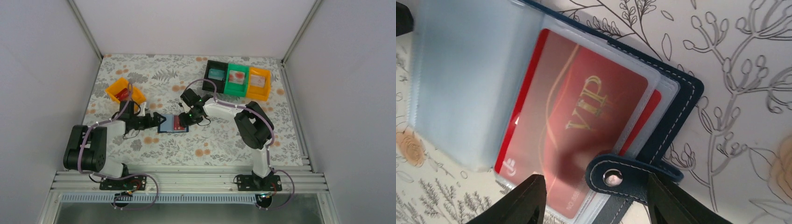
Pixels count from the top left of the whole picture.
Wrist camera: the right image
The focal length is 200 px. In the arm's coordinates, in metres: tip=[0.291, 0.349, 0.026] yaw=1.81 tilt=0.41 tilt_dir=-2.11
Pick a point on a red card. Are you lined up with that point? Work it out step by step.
Red card: at (583, 121)
Going straight down, the gripper lands at: (598, 185)
Error right in the picture ≈ -0.008 m
Error up in the picture ≈ 0.030 m
Picture right, in the arm's axes = (cos(yaw), sin(yaw)) = (cos(1.81), sin(1.81)) = (-0.237, 0.972)
Picture up, in the arm's axes = (-sin(yaw), cos(yaw)) = (-0.972, -0.237)
Move = error right × picture right + error up × picture up = -0.008 × (-0.237, 0.972) + 0.030 × (-0.972, -0.237) = (-0.027, -0.015) m
New position = tip + move = (0.291, 0.349) + (-0.027, -0.015) = (0.264, 0.334) m
Distance to move = √((-0.027)² + (-0.015)²) = 0.031 m
Lined up (within 0.02 m)? 0.031 ≥ 0.02, so no
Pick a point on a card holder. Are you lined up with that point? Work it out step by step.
Card holder: at (682, 100)
Going straight down, the gripper lands at: (598, 185)
Error right in the picture ≈ 0.034 m
Error up in the picture ≈ 0.040 m
Picture right, in the arm's axes = (cos(yaw), sin(yaw)) = (cos(1.81), sin(1.81)) = (-0.237, 0.972)
Picture up, in the arm's axes = (-sin(yaw), cos(yaw)) = (-0.972, -0.237)
Move = error right × picture right + error up × picture up = 0.034 × (-0.237, 0.972) + 0.040 × (-0.972, -0.237) = (-0.047, 0.024) m
New position = tip + move = (0.291, 0.349) + (-0.047, 0.024) = (0.244, 0.373) m
Distance to move = √((-0.047)² + 0.024²) = 0.053 m
Lined up (within 0.02 m)? 0.053 ≥ 0.02, so no
